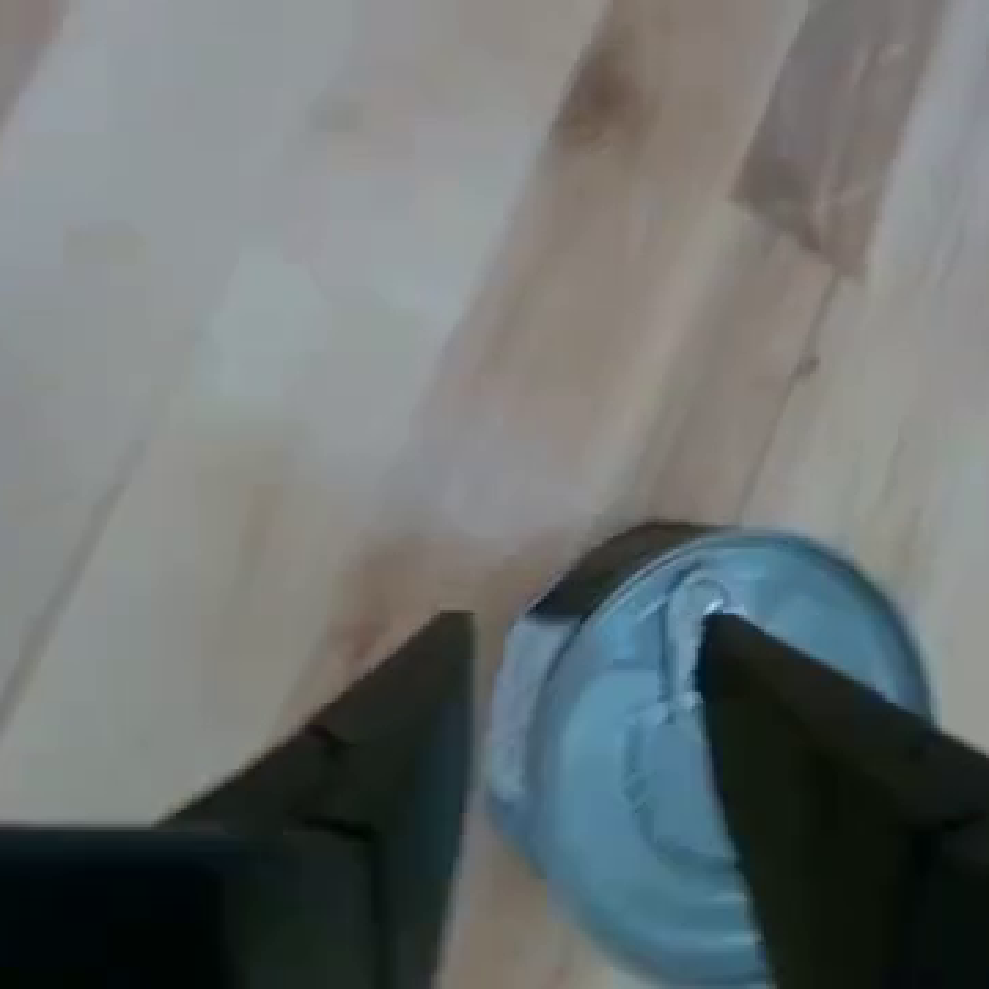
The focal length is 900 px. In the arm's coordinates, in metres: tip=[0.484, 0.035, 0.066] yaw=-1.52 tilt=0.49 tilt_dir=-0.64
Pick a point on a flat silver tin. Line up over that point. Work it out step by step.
Flat silver tin: at (633, 765)
Where the gripper would land: (436, 594)
Offset right in the image ~ 0.026 m
Offset up in the image ~ -0.027 m
Image right, in the arm's axes = (cos(yaw), sin(yaw)) = (cos(-1.52), sin(-1.52)) = (0.051, -0.999)
Image up, in the arm's axes = (-sin(yaw), cos(yaw)) = (0.999, 0.051)
Move = offset right * image right + offset up * image up = 0.026 * (0.051, -0.999) + (-0.027) * (0.999, 0.051) = (-0.026, -0.027) m
Goal = tip + move = (0.484, 0.035) + (-0.026, -0.027) = (0.458, 0.008) m
Distance to move = sqrt((-0.026)**2 + (-0.027)**2) = 0.037 m
Lined up already (within 0.02 m)? 0.037 >= 0.02, so no
